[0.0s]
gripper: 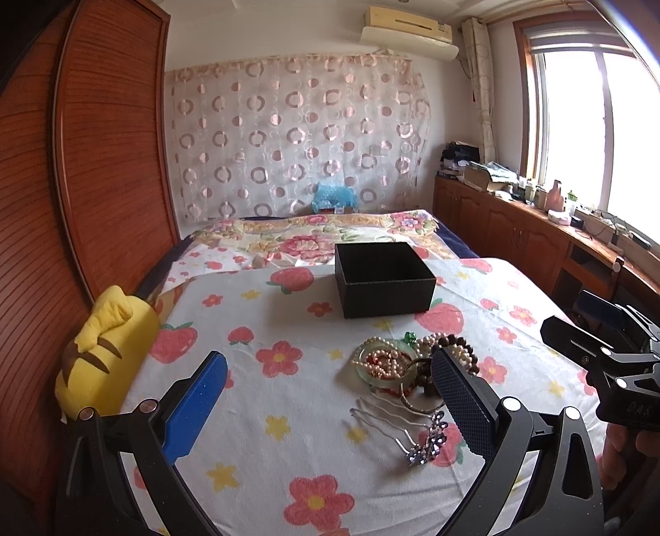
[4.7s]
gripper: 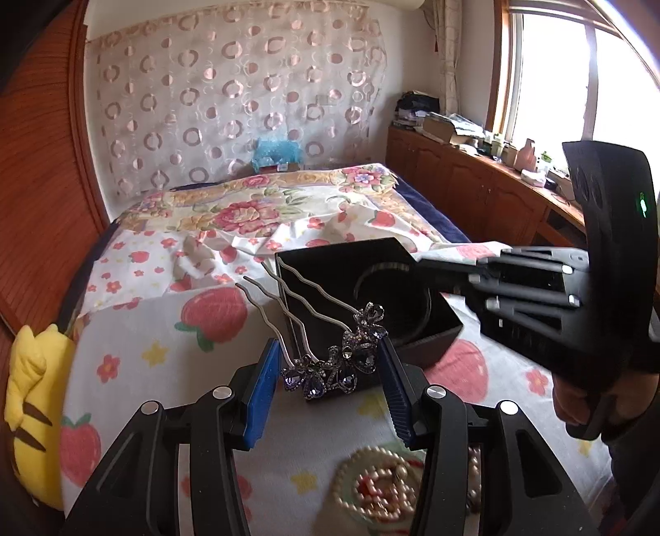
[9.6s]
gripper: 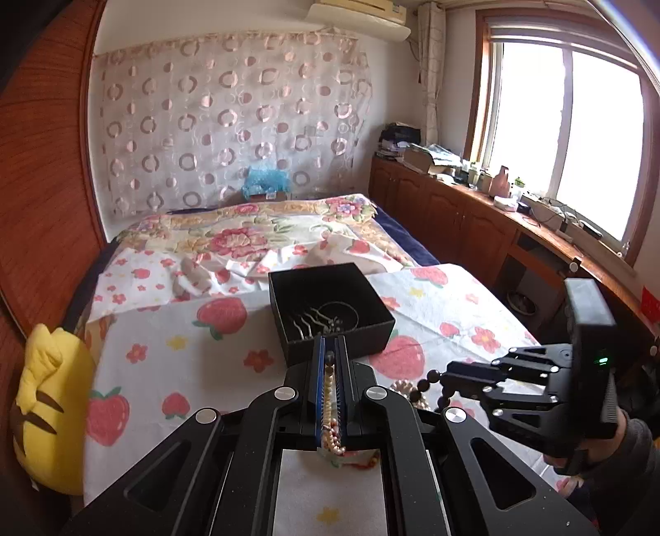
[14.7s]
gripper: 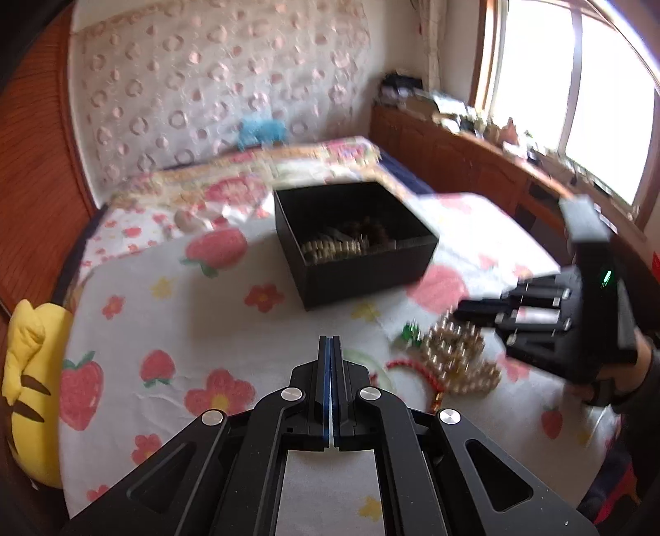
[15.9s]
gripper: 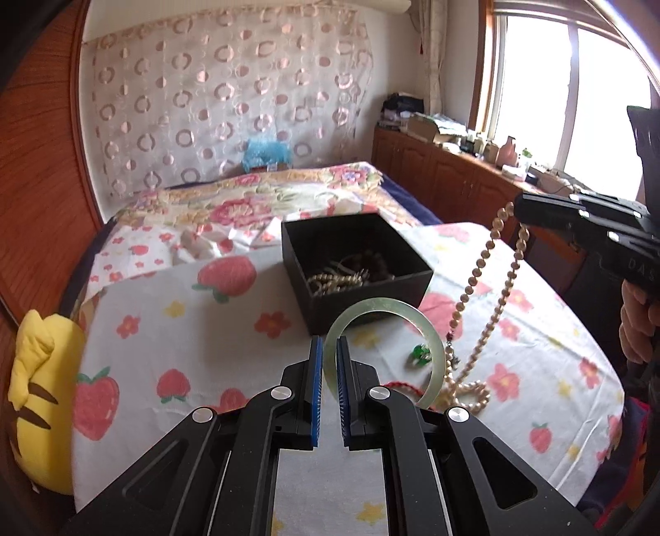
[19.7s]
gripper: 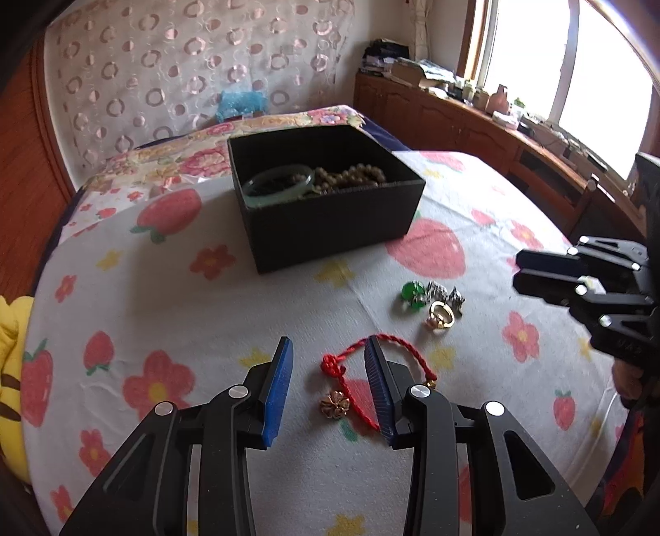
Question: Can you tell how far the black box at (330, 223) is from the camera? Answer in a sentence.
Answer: The estimated depth of the black box at (330, 223) from the camera is 16.0 cm.

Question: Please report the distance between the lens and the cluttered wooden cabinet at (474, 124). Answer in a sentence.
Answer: The distance from the camera to the cluttered wooden cabinet at (474, 124) comes out to 101.1 cm.

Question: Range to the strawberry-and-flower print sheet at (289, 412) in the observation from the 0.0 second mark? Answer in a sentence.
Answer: From the lens, the strawberry-and-flower print sheet at (289, 412) in the observation from the 0.0 second mark is about 22.2 cm away.

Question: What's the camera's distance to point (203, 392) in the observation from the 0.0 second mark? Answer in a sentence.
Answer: Seen from the camera, point (203, 392) in the observation from the 0.0 second mark lies at a depth of 8.3 cm.

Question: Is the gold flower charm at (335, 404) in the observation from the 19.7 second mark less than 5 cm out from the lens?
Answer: No.

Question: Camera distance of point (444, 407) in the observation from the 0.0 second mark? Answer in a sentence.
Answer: The distance from the camera to point (444, 407) in the observation from the 0.0 second mark is 21.7 cm.

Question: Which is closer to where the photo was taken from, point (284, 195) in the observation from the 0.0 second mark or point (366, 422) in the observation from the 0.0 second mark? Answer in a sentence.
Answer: Point (284, 195) in the observation from the 0.0 second mark and point (366, 422) in the observation from the 0.0 second mark differ in depth, and the closer of them is point (366, 422) in the observation from the 0.0 second mark.

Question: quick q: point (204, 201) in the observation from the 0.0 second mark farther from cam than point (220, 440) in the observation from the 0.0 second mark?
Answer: Yes.

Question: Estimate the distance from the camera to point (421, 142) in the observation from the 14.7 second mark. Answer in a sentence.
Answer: The distance from the camera to point (421, 142) in the observation from the 14.7 second mark is 152.2 cm.

